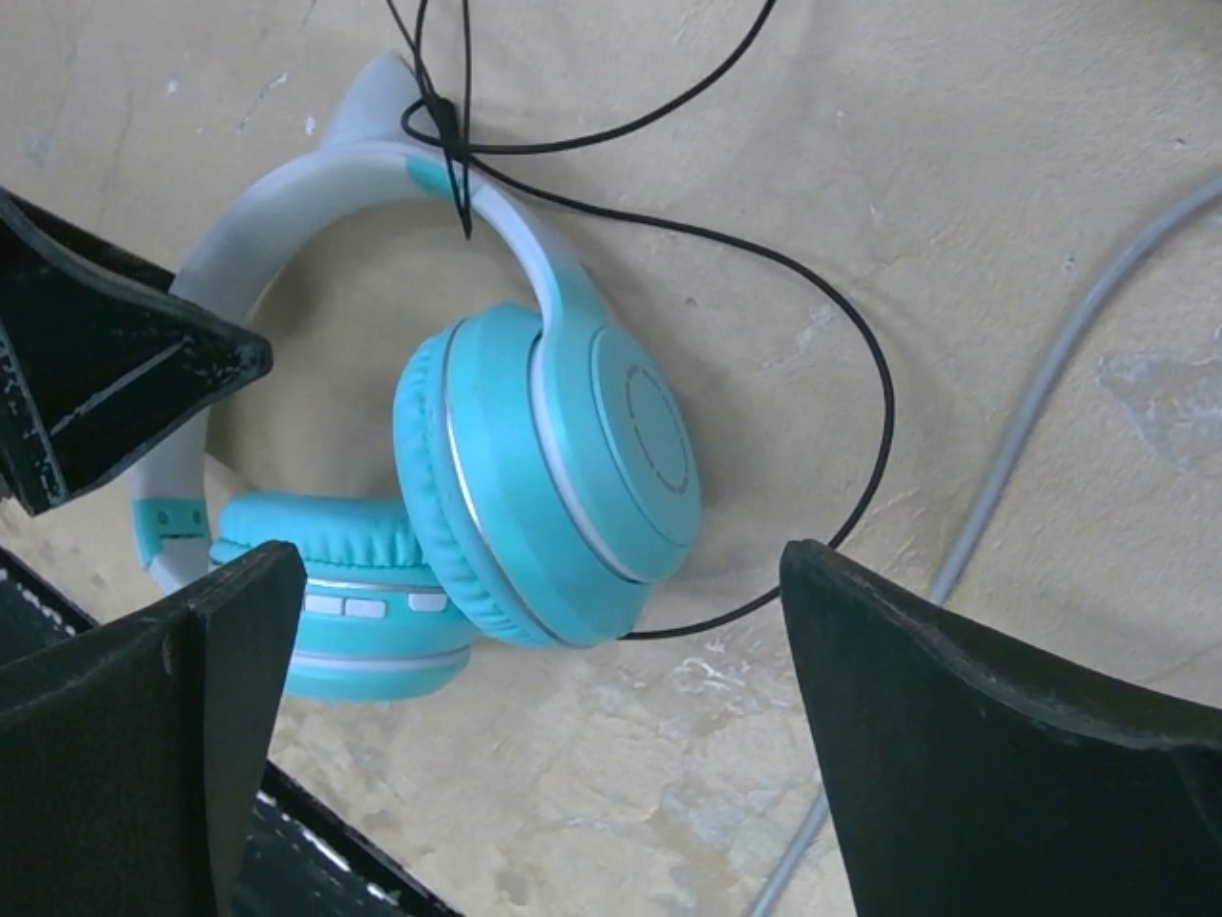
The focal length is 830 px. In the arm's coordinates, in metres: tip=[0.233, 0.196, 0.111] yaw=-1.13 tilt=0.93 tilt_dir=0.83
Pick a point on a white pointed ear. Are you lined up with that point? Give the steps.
White pointed ear: pixel (382, 90)
Spot straight below the gripper: (631, 528)
Offset right in the picture ~ -0.108 m
Offset up in the picture ~ 0.134 m
Picture right, in the arm's axes = (cos(yaw), sin(yaw)) = (cos(-1.13), sin(-1.13)) = (0.427, -0.904)
Picture up, in the arm's axes = (-sin(yaw), cos(yaw)) = (0.904, 0.427)
Move = offset right * picture right + offset up * picture up = -0.108 * (0.427, -0.904) + 0.134 * (0.904, 0.427) = (0.075, 0.155) m
New position = tip + move = (0.233, 0.196) + (0.075, 0.155) = (0.308, 0.351) m
Distance to move = sqrt(0.075**2 + 0.155**2) = 0.172 m
Lined up (within 0.02 m)? 0.172 >= 0.02, so no
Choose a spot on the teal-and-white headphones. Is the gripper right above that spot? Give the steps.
Teal-and-white headphones: pixel (535, 533)
Spot straight below the gripper: (631, 528)
Offset right in the picture ~ -0.017 m
Offset up in the picture ~ -0.001 m
Picture right, in the arm's axes = (cos(yaw), sin(yaw)) = (cos(-1.13), sin(-1.13)) = (0.427, -0.904)
Picture up, in the arm's axes = (-sin(yaw), cos(yaw)) = (0.904, 0.427)
Move = offset right * picture right + offset up * picture up = -0.017 * (0.427, -0.904) + (-0.001) * (0.904, 0.427) = (-0.008, 0.015) m
New position = tip + move = (0.233, 0.196) + (-0.008, 0.015) = (0.225, 0.211) m
Distance to move = sqrt((-0.008)**2 + 0.015**2) = 0.017 m
Lined up (within 0.02 m)? 0.017 < 0.02, so yes
